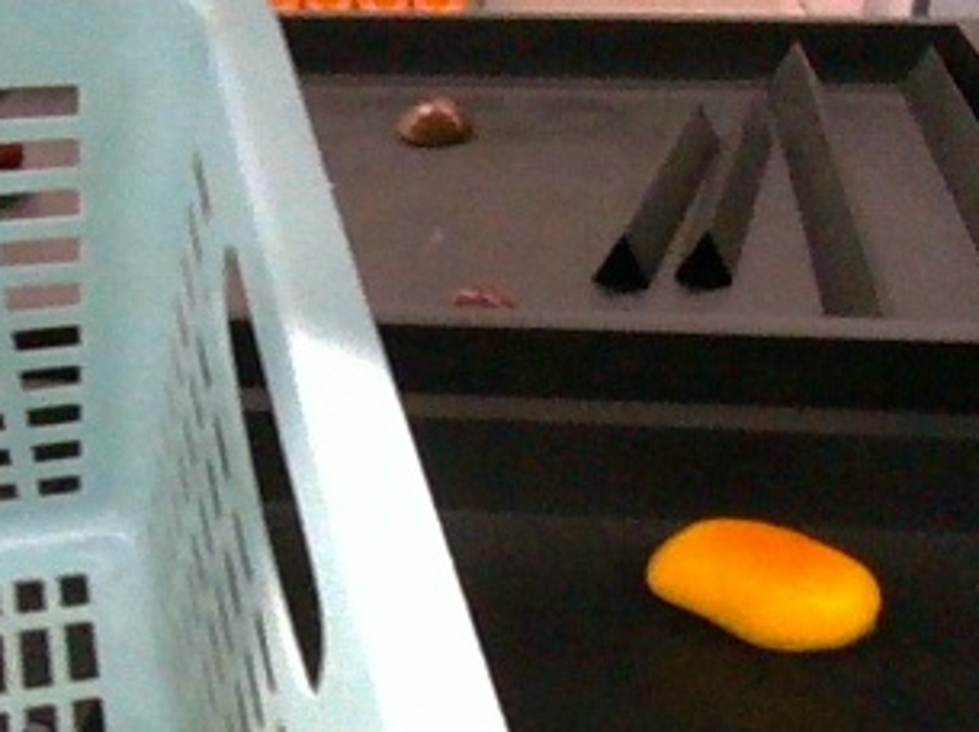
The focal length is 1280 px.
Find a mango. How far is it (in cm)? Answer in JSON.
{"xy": [765, 585], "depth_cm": 66.7}
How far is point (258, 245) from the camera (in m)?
0.256
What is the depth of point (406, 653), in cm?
19.8
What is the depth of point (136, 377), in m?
0.385
